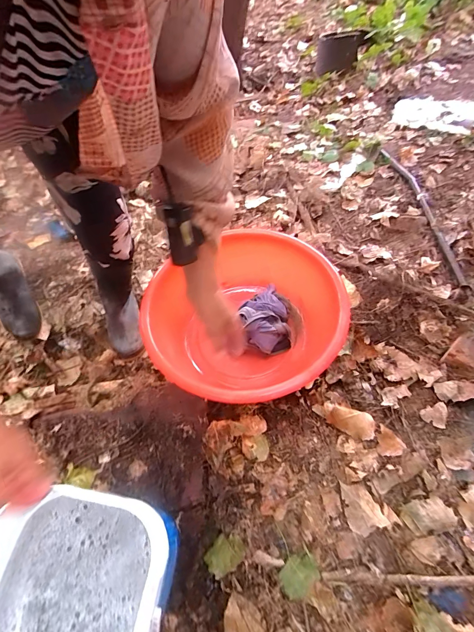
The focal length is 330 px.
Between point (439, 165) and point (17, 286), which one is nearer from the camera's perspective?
point (17, 286)

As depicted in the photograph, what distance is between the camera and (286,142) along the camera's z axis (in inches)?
56.63

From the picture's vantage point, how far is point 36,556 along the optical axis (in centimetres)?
48.7

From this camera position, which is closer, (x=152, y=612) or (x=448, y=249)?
(x=152, y=612)

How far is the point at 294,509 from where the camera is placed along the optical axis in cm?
67.7

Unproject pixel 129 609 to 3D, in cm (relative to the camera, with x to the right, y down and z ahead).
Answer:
(-15.3, 41.8, 47.0)

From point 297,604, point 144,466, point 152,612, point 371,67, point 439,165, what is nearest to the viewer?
point 152,612

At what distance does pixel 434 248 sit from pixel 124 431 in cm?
102.6

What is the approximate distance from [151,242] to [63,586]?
94.3cm

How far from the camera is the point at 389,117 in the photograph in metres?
1.492

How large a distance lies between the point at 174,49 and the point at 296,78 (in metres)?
2.051

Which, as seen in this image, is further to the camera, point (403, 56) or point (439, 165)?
point (403, 56)

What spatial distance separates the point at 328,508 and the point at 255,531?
15.6 centimetres

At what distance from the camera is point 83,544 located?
1.637ft

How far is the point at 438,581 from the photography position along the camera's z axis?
0.607 metres

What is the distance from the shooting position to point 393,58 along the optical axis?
179.2 centimetres

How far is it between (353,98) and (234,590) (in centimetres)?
194.3

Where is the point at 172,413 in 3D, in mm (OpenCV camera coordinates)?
(-149, 225, 766)

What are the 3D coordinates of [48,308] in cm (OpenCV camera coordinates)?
(-56.8, -2.2, 99.8)

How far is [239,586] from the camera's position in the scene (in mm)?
604

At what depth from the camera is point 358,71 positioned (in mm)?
1757

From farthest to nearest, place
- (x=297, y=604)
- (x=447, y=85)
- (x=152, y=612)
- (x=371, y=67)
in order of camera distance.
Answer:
1. (x=371, y=67)
2. (x=447, y=85)
3. (x=297, y=604)
4. (x=152, y=612)

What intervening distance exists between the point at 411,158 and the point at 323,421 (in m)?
1.149
